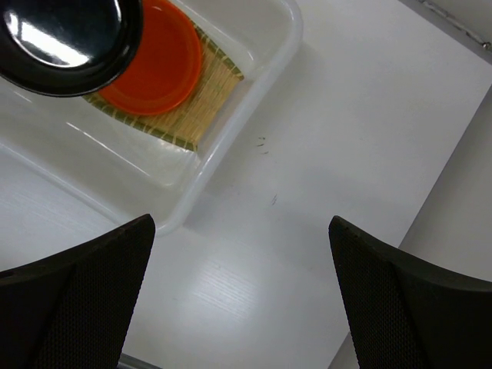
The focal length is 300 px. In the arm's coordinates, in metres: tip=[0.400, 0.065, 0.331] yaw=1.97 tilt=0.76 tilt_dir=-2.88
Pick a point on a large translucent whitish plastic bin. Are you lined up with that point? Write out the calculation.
Large translucent whitish plastic bin: at (121, 171)
Spot straight below the gripper: (225, 170)
Error right in the image ≈ -0.150 m
Error up in the image ≈ 0.002 m
Image right, in the arm's axes = (cos(yaw), sin(yaw)) = (cos(1.97), sin(1.97)) = (-0.389, 0.921)
Image up, in the arm's axes = (-sin(yaw), cos(yaw)) = (-0.921, -0.389)
Move = error right * image right + error up * image up = -0.150 * (-0.389, 0.921) + 0.002 * (-0.921, -0.389) = (0.057, -0.139) m
Goal = tip + move = (0.400, 0.065) + (0.057, -0.139) = (0.457, -0.074) m
Length of the move = sqrt(0.057^2 + (-0.139)^2) = 0.150 m
Lined up (within 0.02 m)? 0.150 >= 0.02, so no
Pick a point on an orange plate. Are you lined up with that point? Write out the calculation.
Orange plate: at (159, 80)
Spot straight below the gripper: (225, 170)
Error right in the image ≈ -0.087 m
Error up in the image ≈ 0.126 m
Image right, in the arm's axes = (cos(yaw), sin(yaw)) = (cos(1.97), sin(1.97)) = (-0.389, 0.921)
Image up, in the arm's axes = (-sin(yaw), cos(yaw)) = (-0.921, -0.389)
Move = error right * image right + error up * image up = -0.087 * (-0.389, 0.921) + 0.126 * (-0.921, -0.389) = (-0.082, -0.129) m
Goal = tip + move = (0.400, 0.065) + (-0.082, -0.129) = (0.318, -0.064) m
Length of the move = sqrt((-0.082)^2 + (-0.129)^2) = 0.153 m
Lined up (within 0.02 m)? 0.153 >= 0.02, so no
